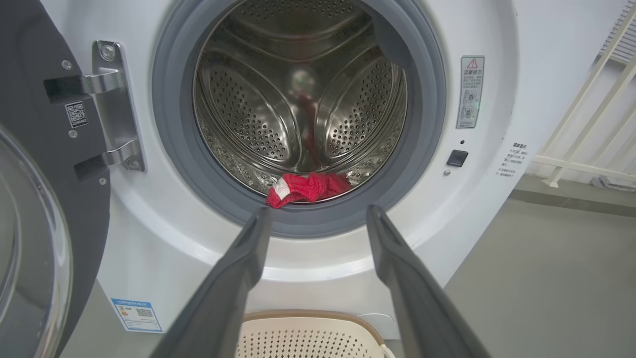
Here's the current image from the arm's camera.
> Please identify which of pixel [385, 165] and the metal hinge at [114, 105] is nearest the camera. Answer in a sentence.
The nearer to the camera, of pixel [385, 165] and the metal hinge at [114, 105], is the metal hinge at [114, 105].
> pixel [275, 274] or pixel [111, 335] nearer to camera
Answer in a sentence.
Between pixel [275, 274] and pixel [111, 335], the lens is nearest to pixel [275, 274].
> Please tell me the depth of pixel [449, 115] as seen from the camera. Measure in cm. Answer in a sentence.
From the lens, pixel [449, 115] is about 28.5 centimeters away.
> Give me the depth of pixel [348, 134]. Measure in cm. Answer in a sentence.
The photo places pixel [348, 134] at a depth of 60.3 centimeters.
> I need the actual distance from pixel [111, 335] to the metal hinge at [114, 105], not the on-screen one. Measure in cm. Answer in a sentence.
The distance from pixel [111, 335] to the metal hinge at [114, 105] is 48.7 centimeters.
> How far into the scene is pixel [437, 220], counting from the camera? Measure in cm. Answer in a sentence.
The depth of pixel [437, 220] is 35.6 centimeters.
